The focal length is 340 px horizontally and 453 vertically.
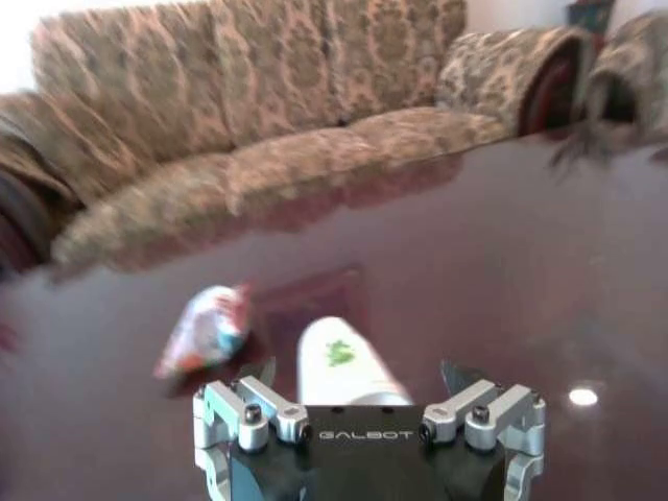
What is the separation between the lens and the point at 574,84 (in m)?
1.35

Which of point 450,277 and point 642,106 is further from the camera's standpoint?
point 642,106

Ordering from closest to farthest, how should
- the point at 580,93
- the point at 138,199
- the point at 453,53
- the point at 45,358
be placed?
the point at 45,358, the point at 138,199, the point at 580,93, the point at 453,53

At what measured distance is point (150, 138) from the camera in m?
1.53

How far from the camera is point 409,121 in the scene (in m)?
1.49

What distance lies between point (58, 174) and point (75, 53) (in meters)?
0.57

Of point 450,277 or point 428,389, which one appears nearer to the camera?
point 428,389

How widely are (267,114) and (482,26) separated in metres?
1.49

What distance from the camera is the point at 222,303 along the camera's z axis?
37.3cm

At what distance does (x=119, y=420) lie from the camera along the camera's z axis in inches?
14.05

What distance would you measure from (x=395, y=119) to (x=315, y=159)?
1.781ft

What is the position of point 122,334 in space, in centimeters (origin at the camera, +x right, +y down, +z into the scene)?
(-30.6, 8.3, 47.6)

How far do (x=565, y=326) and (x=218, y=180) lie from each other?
1151mm

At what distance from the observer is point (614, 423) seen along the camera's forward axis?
279 mm

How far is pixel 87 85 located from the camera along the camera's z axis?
1.45m

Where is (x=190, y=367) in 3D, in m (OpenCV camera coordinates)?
(-0.169, 0.096, 0.385)

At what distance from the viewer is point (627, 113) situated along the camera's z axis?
4.022ft
